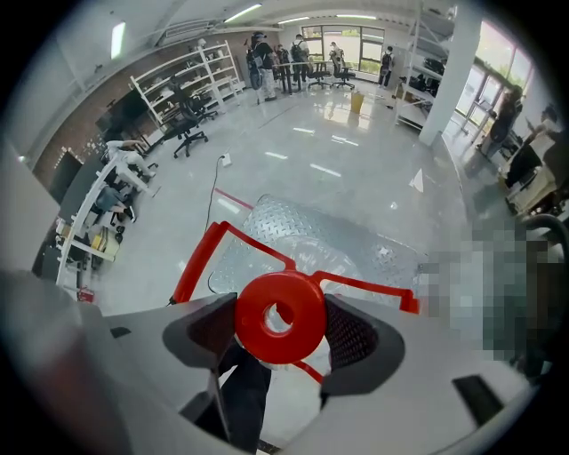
The scene depth at the cart deck at 286,217 is 731 millimeters.
The Euclidean distance from the cart deck at 286,217 to the point at 214,160 measures 1368 millimeters.
Between the point at 214,160 and the point at 196,128, the object deeper in the scene is the point at 196,128.
The distance between the lens and the point at 224,283 is 618 millimeters.
The depth of the point at 287,150 is 1298 millimeters.
From the look of it, the point at 228,287 is 606 millimeters from the camera.
